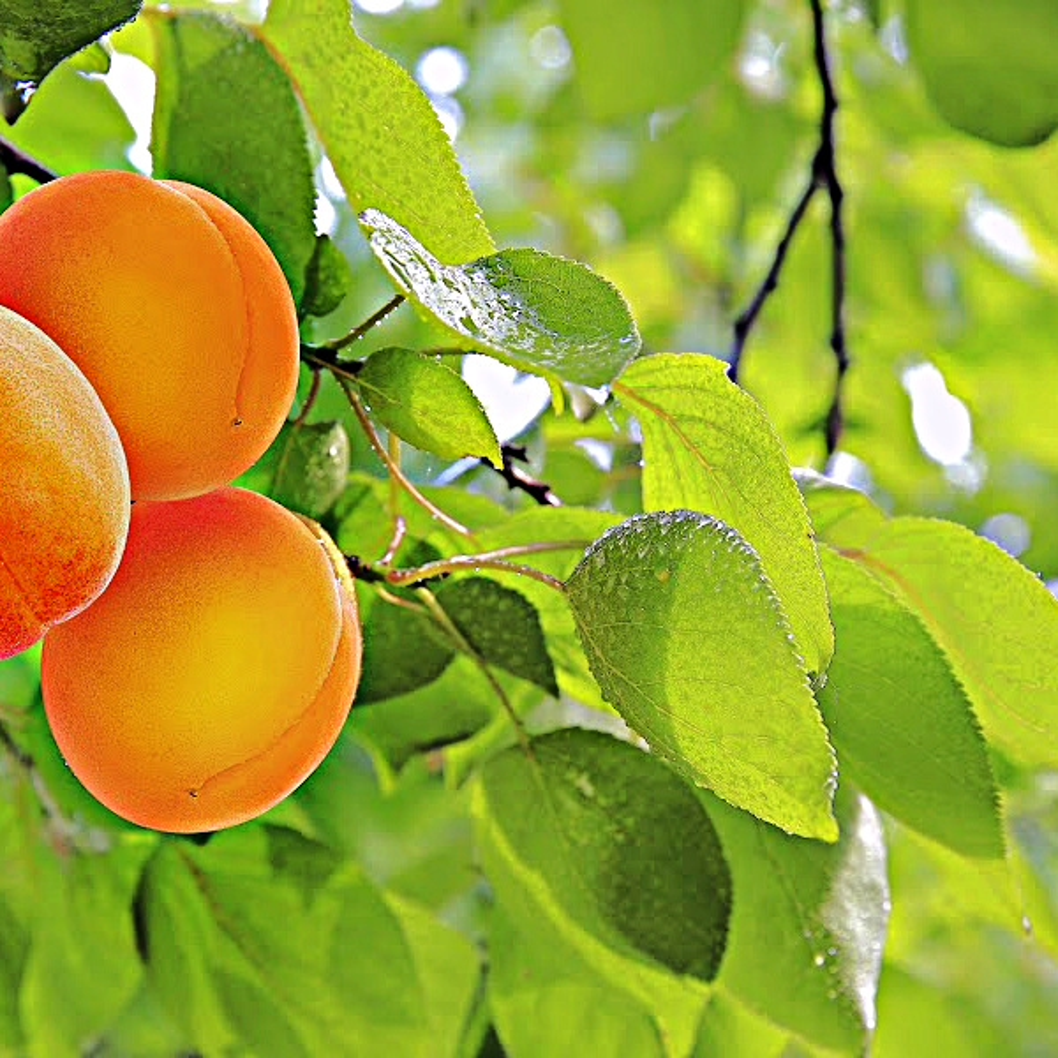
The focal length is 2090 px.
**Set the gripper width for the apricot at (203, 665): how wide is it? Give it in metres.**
about 0.049m

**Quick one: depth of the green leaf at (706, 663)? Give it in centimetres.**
about 29.2cm

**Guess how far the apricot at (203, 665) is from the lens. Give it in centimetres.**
about 29.5cm

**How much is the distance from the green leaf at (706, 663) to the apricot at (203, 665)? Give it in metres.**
about 0.071m

